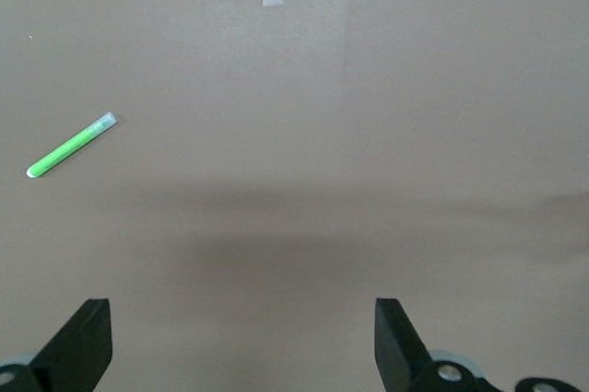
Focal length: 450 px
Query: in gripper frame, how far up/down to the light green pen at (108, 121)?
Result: You'd move 1.9 in up.
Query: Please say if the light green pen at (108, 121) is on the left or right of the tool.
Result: Hmm, left.
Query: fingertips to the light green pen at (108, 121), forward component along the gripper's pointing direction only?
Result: Around 15.7 in to go.
